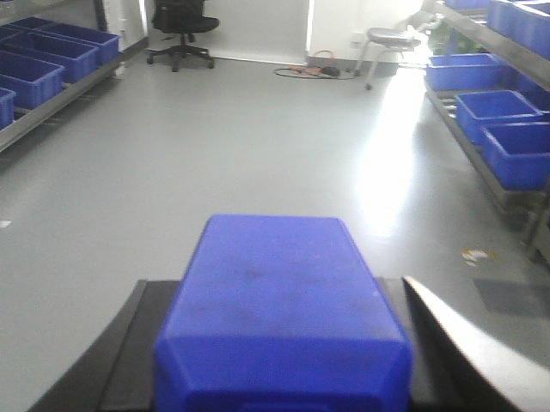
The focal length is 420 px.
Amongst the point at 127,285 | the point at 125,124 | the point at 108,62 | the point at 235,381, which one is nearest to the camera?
the point at 235,381

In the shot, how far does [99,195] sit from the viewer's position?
6.652ft

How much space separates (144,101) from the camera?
3.16m

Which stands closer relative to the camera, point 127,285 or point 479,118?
point 127,285

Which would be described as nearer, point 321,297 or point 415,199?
point 321,297

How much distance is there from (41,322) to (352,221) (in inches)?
50.18

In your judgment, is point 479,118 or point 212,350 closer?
point 212,350

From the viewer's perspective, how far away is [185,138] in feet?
8.68

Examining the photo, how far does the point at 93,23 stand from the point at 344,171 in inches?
93.40

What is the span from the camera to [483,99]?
8.118 feet

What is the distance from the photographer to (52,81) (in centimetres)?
242.6

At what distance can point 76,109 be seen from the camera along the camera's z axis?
9.700ft

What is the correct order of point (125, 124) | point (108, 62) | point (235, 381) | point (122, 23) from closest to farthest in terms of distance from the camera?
point (235, 381) → point (125, 124) → point (108, 62) → point (122, 23)

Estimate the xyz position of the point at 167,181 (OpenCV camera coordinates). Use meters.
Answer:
(-0.547, -0.050, 2.184)

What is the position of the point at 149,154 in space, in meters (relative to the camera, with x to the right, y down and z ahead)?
(-0.707, -0.213, 2.437)

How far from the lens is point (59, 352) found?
1.29 meters

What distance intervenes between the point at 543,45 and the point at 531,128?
46.4 cm

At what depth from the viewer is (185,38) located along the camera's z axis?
3991 millimetres

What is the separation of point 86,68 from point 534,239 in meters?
2.72

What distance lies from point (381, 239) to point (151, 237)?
976 millimetres

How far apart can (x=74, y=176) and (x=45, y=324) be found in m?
0.98

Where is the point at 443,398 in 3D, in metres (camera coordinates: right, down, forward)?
(0.029, 0.036, 0.075)

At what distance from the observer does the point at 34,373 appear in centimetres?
122.8
